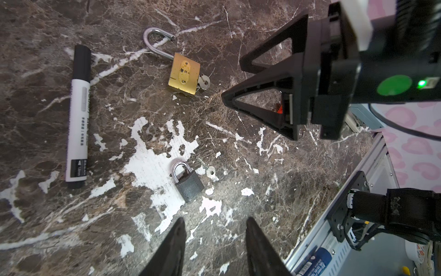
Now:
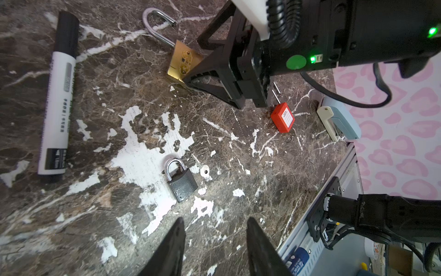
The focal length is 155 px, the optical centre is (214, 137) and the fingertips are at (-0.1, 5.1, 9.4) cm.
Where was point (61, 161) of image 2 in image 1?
[83, 170]
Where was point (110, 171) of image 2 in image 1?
[124, 176]
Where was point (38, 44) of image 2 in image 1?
[61, 75]
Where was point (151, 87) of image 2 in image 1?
[155, 99]
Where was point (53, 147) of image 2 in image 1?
[75, 159]
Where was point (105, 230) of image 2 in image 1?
[122, 229]
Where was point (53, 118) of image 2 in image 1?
[74, 134]
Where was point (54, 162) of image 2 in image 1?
[77, 170]
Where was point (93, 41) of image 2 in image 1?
[103, 65]
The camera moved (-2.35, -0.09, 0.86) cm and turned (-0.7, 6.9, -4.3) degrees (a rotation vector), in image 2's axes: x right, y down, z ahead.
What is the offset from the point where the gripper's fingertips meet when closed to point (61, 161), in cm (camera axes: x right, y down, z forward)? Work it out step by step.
In image 1: (83, 170)
Lens distortion: small
Corrected for the turn = (83, 170) rotated by (0.7, -6.9, 4.3) degrees = (45, 160)
Parallax in x = 45 − 61 = -16 px
Pixels from centre = 45 − 214 = -169 px
Depth = (focal length × move right − pixels from centre × move ahead) / parallax = (155 × (-2.35) − (-169) × 0.86) / (-16) = (-364.25 − (-145.34)) / (-16) = -218.91 / (-16) = 13.7 cm
Right of the camera = (x − centre x) × depth / focal length = (61 − 214) × 13.7 / 155 = -13.5 cm
Down from the camera = (y − centre y) × depth / focal length = (161 − 137) × 13.7 / 155 = 2.1 cm
From the fingertips = (right, down, depth) − fingertips = (-13.5, 2.1, 13.7) − (-0.1, 5.1, 9.4) = (-13.4, -3.0, 4.3) cm
Between the fingers? no
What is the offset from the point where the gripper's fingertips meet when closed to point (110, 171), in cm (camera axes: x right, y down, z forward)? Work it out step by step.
In image 1: (124, 176)
Lens distortion: small
Corrected for the turn = (124, 176) rotated by (0.7, -6.9, 4.3) degrees = (94, 169)
Parallax in x = 94 − 110 = -16 px
Pixels from centre = 94 − 214 = -120 px
Depth = (focal length × move right − pixels from centre × move ahead) / parallax = (155 × (-2.35) − (-120) × 0.86) / (-16) = (-364.25 − (-103.2)) / (-16) = -261.05 / (-16) = 16.3 cm
Right of the camera ≈ -10.9 cm
Down from the camera ≈ 3.3 cm
From the fingertips = (right, down, depth) − fingertips = (-10.9, 3.3, 16.3) − (-0.1, 5.1, 9.4) = (-10.8, -1.8, 6.9) cm
Between the fingers? no
